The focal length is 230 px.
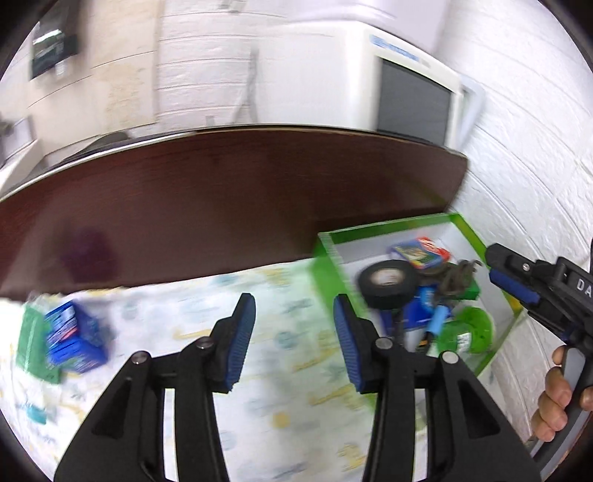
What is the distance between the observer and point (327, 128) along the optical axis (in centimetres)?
17.2

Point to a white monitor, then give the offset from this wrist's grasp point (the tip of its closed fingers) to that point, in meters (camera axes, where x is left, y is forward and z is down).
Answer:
[404,93], offset (-0.134, 0.086, -0.222)

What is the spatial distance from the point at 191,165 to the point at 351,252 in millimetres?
231

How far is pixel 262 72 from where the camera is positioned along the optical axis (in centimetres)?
39.6

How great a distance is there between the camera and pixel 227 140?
5.64 inches

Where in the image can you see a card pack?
(421, 253)

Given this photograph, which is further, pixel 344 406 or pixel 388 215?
pixel 388 215

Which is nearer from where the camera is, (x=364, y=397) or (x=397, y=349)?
(x=397, y=349)

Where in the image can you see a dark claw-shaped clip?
(458,276)

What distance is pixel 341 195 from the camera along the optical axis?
23.1 cm

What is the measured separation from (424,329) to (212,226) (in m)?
0.28

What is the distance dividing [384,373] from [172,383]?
75 millimetres

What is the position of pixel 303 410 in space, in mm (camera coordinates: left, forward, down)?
(-7, 190, 175)

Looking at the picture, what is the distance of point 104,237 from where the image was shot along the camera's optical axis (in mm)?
147

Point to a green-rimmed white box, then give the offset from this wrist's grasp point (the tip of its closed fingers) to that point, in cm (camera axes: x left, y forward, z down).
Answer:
[386,226], offset (-11.8, 15.5, -5.6)

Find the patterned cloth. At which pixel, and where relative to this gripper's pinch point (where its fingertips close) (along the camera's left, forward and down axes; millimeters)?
(272, 383), offset (26, 75, 112)

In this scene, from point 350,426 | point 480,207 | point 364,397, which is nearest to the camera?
point 350,426

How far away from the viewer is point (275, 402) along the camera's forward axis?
0.19 metres

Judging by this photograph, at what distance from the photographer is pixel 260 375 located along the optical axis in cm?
20.9

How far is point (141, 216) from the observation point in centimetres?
15.4

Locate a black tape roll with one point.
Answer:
(387,283)

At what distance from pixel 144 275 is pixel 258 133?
7.26 inches

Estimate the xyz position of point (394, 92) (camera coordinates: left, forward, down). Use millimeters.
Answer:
(-116, 211, -181)
